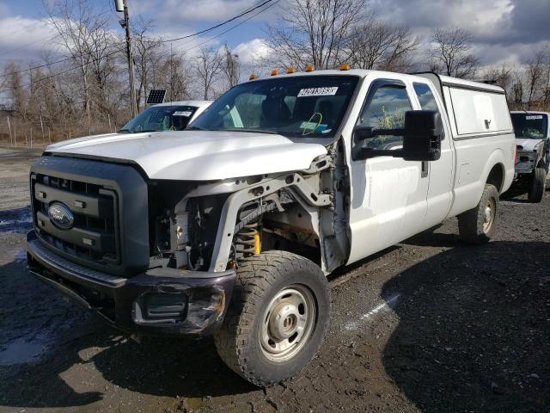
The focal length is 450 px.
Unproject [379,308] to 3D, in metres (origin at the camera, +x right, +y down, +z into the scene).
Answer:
(0.97, 0.95, 4.14)

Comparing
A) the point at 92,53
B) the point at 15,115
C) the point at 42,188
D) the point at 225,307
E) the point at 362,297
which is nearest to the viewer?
the point at 225,307

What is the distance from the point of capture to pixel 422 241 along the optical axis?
6.43 m

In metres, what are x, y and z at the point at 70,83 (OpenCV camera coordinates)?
(-19.36, -11.65, 42.09)

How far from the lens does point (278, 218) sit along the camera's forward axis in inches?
137

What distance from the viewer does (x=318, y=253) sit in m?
3.74

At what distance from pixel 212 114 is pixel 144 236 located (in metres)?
2.22

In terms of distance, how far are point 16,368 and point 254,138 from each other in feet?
7.88

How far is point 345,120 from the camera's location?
139 inches

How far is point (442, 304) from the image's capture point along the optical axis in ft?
13.9

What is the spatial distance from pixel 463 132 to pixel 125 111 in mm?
39987

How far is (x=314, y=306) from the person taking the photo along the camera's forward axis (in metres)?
3.21

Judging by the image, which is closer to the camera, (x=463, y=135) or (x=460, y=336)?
(x=460, y=336)

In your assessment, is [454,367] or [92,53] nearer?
[454,367]

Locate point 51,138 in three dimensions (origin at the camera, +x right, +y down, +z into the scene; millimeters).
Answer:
(-18331, -5616, 36625)

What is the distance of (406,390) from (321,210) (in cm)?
136

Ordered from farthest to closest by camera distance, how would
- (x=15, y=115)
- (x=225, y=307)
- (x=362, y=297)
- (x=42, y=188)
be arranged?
1. (x=15, y=115)
2. (x=362, y=297)
3. (x=42, y=188)
4. (x=225, y=307)

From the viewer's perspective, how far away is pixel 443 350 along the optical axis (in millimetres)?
3393

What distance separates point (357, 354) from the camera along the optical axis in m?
3.35

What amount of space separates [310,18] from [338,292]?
20.6m

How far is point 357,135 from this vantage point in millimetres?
3543

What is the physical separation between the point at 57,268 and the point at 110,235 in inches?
24.1
